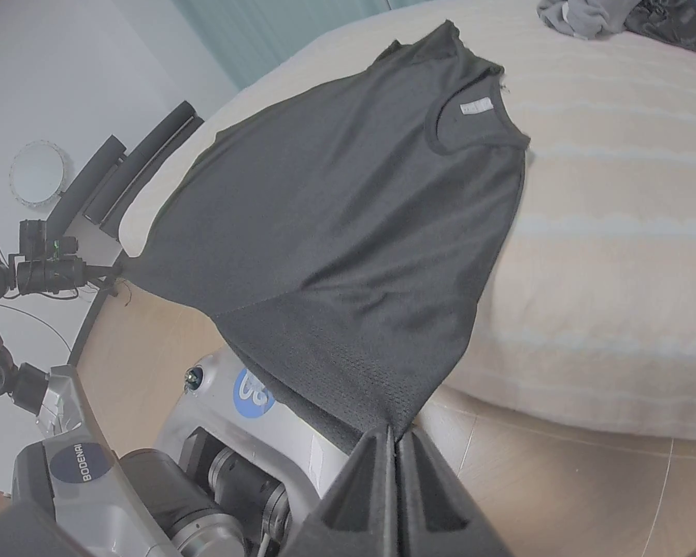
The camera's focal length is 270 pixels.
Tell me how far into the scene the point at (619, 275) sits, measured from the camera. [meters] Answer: About 0.102 m.
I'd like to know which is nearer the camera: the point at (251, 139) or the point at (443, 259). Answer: The point at (443, 259).
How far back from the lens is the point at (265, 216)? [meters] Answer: About 0.272 m.
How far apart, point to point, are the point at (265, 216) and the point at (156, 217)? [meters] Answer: About 0.372 m.
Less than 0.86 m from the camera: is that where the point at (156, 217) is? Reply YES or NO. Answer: YES.
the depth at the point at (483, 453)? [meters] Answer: About 0.397 m.
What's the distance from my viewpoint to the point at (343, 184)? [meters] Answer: About 0.229 m.
